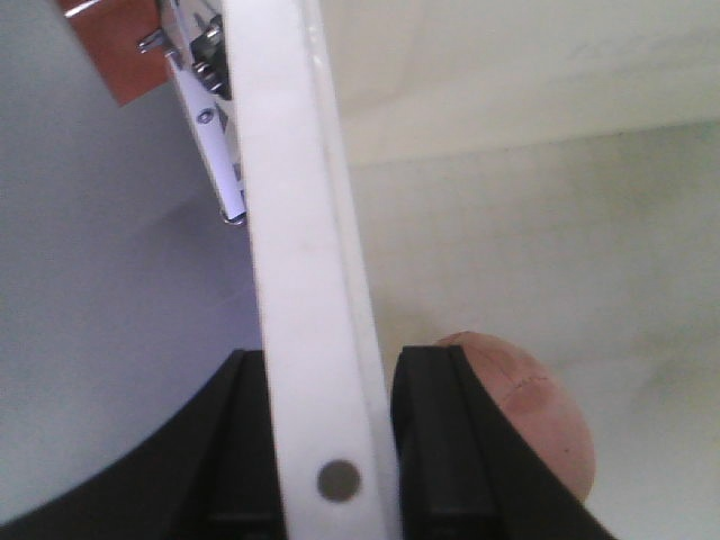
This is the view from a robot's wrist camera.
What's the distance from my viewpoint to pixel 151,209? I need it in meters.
Roughly 1.159 meters.
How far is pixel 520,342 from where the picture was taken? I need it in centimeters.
Somewhere near 32.4 centimeters.
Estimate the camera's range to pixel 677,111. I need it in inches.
Depth: 13.8 inches.
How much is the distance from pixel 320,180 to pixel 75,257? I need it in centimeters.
Roughly 115.7 centimeters.
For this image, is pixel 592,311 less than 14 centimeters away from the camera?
no
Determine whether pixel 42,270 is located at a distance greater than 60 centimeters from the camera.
yes
